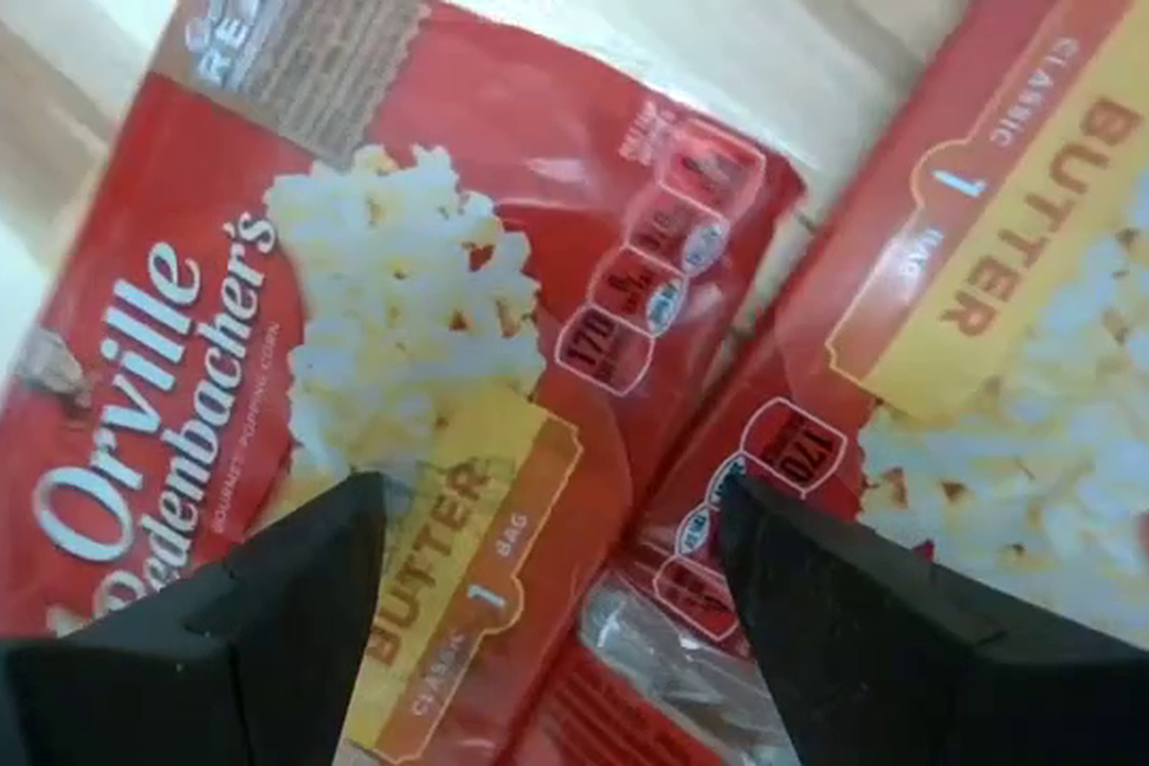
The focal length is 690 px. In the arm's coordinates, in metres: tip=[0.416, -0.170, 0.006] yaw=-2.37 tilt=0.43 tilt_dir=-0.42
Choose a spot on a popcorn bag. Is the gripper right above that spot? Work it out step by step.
Popcorn bag: pixel (424, 241)
Where the gripper would land: (554, 501)
Error right in the image ~ -0.021 m
Error up in the image ~ 0.041 m
Image right, in the arm's axes = (cos(yaw), sin(yaw)) = (cos(-2.37), sin(-2.37)) = (-0.717, -0.697)
Image up, in the arm's axes = (-sin(yaw), cos(yaw)) = (0.697, -0.717)
Move = error right * image right + error up * image up = -0.021 * (-0.717, -0.697) + 0.041 * (0.697, -0.717) = (0.044, -0.015) m
Goal = tip + move = (0.416, -0.170) + (0.044, -0.015) = (0.460, -0.185) m
Distance to move = sqrt(0.044**2 + (-0.015)**2) = 0.046 m
Lined up (within 0.02 m)? 0.046 >= 0.02, so no
